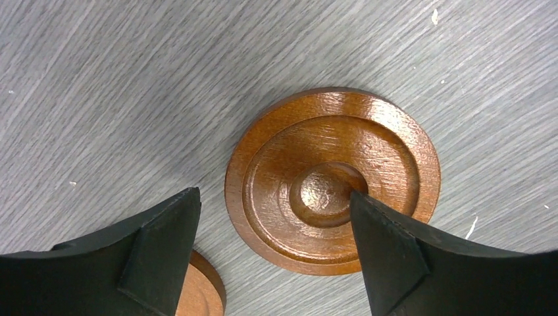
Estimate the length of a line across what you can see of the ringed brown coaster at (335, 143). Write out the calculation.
Physical size ≈ 10.7 cm
Edges: (244, 240), (412, 119)
Size in the image = √((412 − 244)² + (240 − 119)²) = 207 px
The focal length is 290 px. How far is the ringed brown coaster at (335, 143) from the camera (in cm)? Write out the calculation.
Distance from the camera = focal length × physical size ÷ size in the image = 290 × 10.7 ÷ 207 = 15.0 cm
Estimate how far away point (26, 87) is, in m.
0.138
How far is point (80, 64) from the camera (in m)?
0.132
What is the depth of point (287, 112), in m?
0.129
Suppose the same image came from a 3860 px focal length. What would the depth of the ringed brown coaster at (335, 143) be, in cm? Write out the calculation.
Distance from the camera = focal length × physical size ÷ size in the image = 3860 × 10.7 ÷ 207 = 199.5 cm
